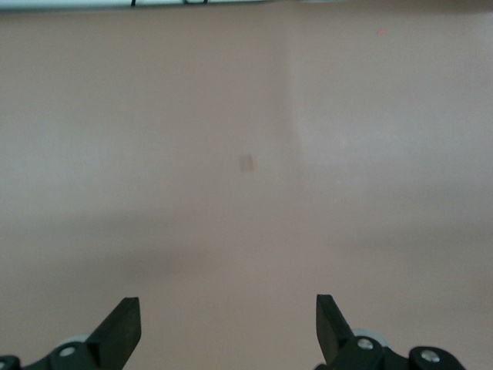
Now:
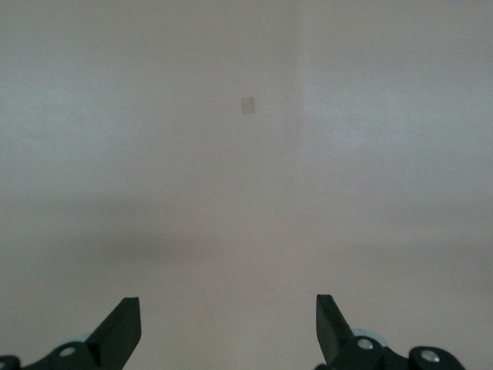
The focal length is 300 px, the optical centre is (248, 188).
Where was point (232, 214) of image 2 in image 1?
[241, 274]
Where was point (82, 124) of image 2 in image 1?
[80, 200]
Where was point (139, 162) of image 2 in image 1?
[141, 232]
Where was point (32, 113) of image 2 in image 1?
[30, 195]
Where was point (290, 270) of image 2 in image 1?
[307, 325]
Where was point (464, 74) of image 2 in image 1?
[458, 106]
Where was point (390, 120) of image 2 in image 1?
[391, 160]
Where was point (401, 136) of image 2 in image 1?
[404, 175]
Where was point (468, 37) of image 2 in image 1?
[457, 71]
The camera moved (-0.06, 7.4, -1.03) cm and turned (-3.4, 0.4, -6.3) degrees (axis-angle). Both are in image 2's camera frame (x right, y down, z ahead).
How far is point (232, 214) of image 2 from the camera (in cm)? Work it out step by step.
In image 1: (241, 274)
Lens distortion: small
Without the rotation = (241, 274) rotated by (3.4, -0.4, 6.3) degrees = (231, 254)
Shift in y = 254 - 214 = 40 px
Pixels from centre = 254 - 188 = 66 px
Depth = (focal length * move down - pixels from centre * move ahead) / shift = (300 * 7.4 - 66 * (-1.03)) / 40 = (2220 - (-67.98)) / 40 = 2287.98 / 40 = 57.2 cm
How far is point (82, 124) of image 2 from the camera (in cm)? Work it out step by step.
In image 1: (80, 200)
Lens distortion: small
Without the rotation = (80, 200) rotated by (3.4, -0.4, 6.3) degrees = (78, 164)
Shift in y = 164 - 124 = 40 px
Pixels from centre = 164 - 188 = -24 px
Depth = (focal length * move down - pixels from centre * move ahead) / shift = (300 * 7.4 - (-24) * (-1.03)) / 40 = (2220 - 24.72) / 40 = 2195.28 / 40 = 54.9 cm
